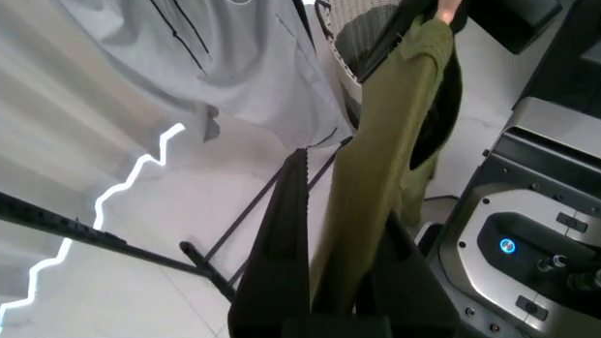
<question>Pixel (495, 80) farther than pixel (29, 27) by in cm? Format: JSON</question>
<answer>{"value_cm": 29.8}</answer>
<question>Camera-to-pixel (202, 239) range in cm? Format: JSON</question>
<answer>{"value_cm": 125.0}</answer>
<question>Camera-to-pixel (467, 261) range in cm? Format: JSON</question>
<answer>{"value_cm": 34.5}</answer>
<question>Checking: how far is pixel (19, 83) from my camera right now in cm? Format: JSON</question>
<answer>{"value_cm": 100.0}</answer>
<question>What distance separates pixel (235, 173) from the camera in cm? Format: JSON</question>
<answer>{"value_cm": 135.5}</answer>
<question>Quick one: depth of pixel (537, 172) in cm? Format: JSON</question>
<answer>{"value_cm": 38.4}</answer>
